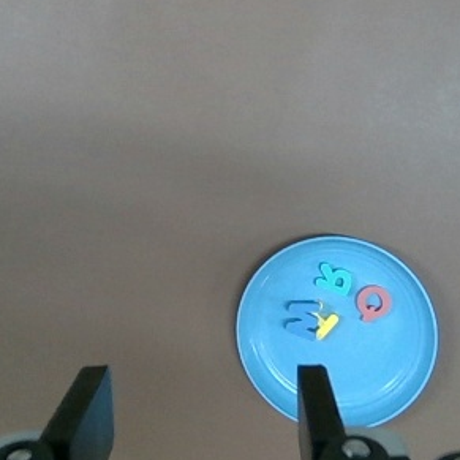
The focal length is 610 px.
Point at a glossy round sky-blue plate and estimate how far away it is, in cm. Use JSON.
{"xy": [397, 365], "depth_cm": 61.2}
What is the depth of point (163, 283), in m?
0.659
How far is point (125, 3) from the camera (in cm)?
65.0
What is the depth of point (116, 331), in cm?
67.2
